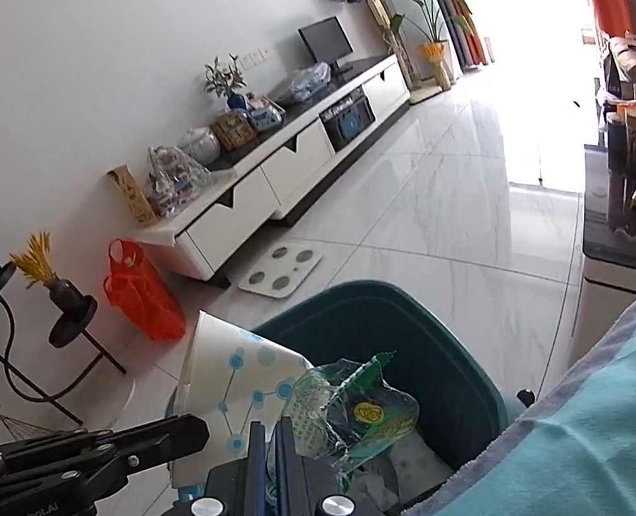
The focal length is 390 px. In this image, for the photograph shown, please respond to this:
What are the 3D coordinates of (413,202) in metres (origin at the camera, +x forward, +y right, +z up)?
(1.616, 0.403, 0.245)

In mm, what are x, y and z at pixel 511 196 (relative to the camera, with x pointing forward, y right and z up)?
(1438, 783, 279)

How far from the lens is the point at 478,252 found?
4.091ft

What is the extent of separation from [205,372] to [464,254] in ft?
4.022

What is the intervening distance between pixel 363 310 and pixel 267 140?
59.43 inches

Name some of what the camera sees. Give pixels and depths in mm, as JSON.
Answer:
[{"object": "TV cabinet", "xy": [294, 152], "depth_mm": 1775}, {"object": "crinkly green wrapper", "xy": [351, 412], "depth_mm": 143}]

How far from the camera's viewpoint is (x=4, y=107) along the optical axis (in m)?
1.099

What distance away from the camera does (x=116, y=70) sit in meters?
1.427

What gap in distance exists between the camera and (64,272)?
1352mm

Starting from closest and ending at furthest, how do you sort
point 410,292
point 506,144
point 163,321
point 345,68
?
point 410,292 → point 163,321 → point 506,144 → point 345,68

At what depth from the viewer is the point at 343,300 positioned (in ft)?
0.932

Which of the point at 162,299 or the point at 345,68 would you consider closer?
the point at 162,299

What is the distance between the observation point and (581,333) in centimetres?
64.8

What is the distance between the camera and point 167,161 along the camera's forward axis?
5.134 ft

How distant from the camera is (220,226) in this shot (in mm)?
1526

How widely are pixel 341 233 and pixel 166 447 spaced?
1.478 m

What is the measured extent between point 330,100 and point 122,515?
6.665 ft

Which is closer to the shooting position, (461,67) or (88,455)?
(88,455)
